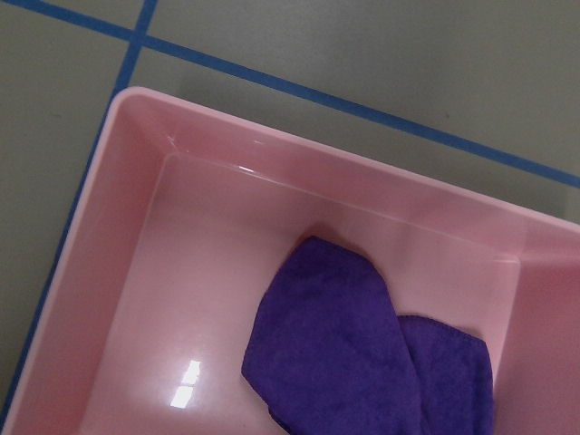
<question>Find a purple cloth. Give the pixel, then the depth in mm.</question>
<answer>[343, 344], 317 millimeters</answer>
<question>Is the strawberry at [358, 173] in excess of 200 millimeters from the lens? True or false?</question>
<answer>No strawberry visible</answer>
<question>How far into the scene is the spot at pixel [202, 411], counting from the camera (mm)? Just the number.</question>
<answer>315</answer>
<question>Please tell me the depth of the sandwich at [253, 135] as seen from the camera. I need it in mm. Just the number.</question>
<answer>Not found</answer>
